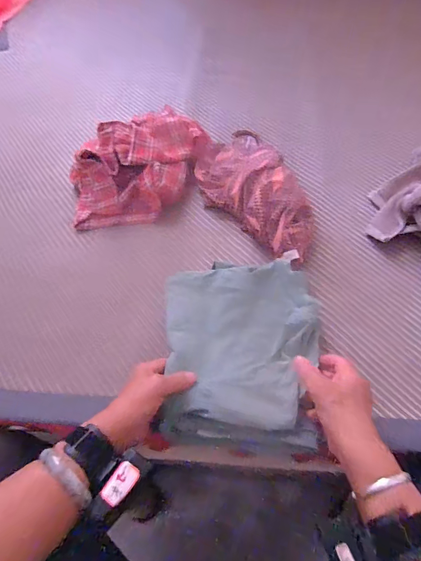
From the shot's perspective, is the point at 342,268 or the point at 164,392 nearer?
the point at 164,392

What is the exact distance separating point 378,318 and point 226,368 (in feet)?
0.828

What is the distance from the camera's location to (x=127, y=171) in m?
0.637

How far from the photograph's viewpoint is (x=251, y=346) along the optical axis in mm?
490

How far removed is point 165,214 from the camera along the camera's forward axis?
66.4 centimetres

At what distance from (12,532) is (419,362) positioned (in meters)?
0.512

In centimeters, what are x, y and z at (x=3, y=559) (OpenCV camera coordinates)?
(-16.2, 22.0, 27.2)

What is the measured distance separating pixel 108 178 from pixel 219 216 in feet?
0.716

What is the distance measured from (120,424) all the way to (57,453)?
68mm

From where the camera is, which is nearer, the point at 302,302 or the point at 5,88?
the point at 302,302

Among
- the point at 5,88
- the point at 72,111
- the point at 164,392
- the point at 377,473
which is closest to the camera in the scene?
the point at 377,473

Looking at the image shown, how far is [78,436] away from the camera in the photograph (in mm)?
361

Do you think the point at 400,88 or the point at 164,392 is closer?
the point at 164,392

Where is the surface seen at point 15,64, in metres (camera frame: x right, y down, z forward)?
(-0.610, -0.677, 1.082)

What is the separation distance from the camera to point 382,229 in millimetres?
600

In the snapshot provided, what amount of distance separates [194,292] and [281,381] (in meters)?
0.182

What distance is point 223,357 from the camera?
1.591 ft

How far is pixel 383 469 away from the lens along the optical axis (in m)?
0.335

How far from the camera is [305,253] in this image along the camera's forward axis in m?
0.576

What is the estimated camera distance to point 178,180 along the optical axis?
2.145ft

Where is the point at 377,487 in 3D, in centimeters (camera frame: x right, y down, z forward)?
(15.8, 19.6, 32.7)

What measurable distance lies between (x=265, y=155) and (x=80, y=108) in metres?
0.899

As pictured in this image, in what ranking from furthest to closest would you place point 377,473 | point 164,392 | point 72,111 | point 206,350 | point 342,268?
point 72,111
point 342,268
point 206,350
point 164,392
point 377,473
